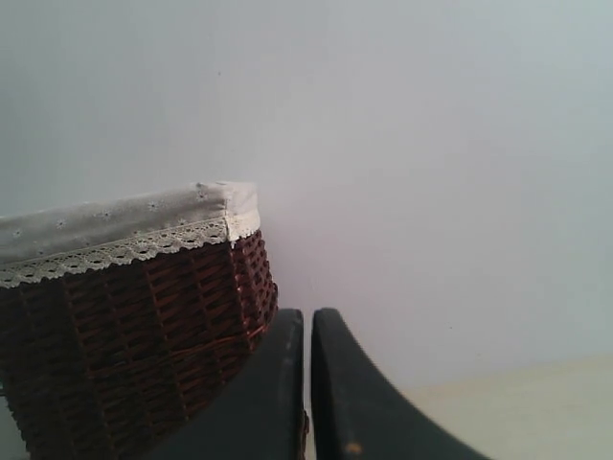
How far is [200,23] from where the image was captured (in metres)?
0.64

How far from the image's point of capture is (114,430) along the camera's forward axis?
49.6cm

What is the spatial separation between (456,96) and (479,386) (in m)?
0.40

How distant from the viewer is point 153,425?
0.50 metres

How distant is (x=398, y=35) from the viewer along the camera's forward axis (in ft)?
2.07

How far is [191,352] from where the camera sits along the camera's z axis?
0.49 meters

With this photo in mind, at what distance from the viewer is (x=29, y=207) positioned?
0.69 meters

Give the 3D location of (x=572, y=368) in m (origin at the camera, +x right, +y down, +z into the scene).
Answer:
(0.367, 0.215, 0.653)

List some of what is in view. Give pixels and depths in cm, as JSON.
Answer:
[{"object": "basket", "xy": [124, 334], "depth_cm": 48.8}]

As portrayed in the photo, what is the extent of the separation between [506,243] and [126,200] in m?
0.50

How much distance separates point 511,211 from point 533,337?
185mm

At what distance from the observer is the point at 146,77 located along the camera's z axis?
2.152 ft

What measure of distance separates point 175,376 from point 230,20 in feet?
1.49

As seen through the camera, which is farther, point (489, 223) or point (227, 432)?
point (489, 223)

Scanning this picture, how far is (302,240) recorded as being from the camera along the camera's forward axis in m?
0.68

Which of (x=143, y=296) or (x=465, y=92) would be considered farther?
(x=465, y=92)

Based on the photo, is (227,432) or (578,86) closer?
(227,432)

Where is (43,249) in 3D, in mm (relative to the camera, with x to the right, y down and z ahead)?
(-259, 38, 473)
